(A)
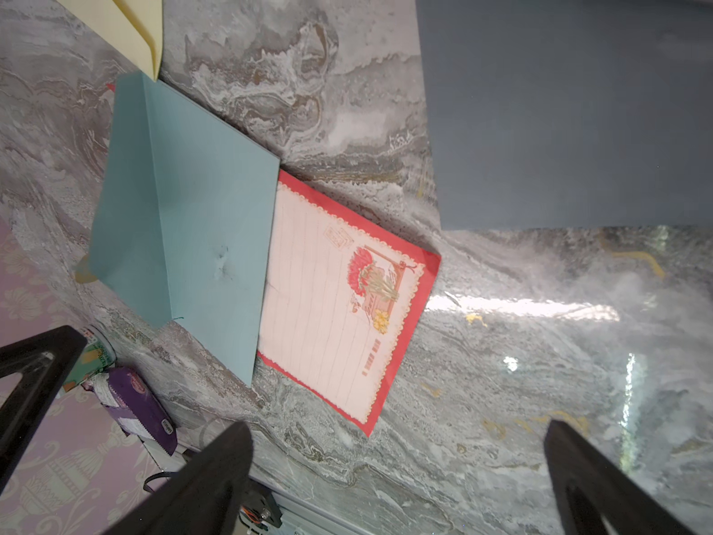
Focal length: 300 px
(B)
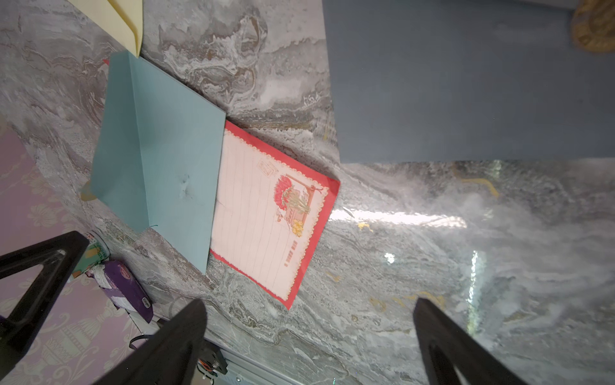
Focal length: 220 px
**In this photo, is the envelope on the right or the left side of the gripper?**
Left.

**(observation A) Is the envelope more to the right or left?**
Left.

